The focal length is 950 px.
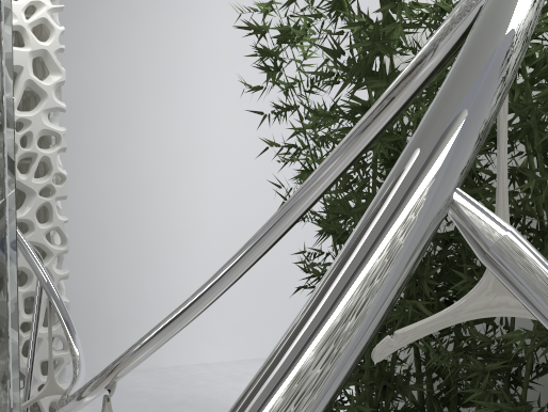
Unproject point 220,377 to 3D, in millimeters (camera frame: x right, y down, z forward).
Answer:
(-479, 1525, 8365)

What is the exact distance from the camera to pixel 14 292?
149cm

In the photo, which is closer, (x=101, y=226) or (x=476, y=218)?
(x=476, y=218)

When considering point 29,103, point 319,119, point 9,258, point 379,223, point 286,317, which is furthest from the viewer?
point 286,317

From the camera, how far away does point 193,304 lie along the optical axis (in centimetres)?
271

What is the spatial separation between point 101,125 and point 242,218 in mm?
1647

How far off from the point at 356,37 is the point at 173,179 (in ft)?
15.2

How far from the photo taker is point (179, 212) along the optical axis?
8.99 meters

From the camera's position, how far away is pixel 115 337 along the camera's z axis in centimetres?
871

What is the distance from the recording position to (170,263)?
8946mm

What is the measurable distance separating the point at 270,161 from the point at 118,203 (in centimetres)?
161

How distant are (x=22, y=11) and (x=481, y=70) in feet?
18.6

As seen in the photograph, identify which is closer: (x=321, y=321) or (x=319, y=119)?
(x=321, y=321)

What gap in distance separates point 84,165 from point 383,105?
6835 mm

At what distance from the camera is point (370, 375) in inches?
163

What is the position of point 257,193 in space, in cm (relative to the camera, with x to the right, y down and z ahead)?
(-16, -12, 935)

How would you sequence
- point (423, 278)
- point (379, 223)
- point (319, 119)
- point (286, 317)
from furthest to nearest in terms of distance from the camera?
point (286, 317) → point (319, 119) → point (423, 278) → point (379, 223)

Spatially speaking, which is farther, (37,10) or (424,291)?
(37,10)

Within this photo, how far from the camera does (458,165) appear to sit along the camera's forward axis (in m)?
0.81

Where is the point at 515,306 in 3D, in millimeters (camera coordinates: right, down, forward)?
(385, 161, 1499)

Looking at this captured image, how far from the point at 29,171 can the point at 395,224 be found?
565 centimetres

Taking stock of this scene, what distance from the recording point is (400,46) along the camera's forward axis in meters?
4.32

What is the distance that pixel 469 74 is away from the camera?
0.87 m
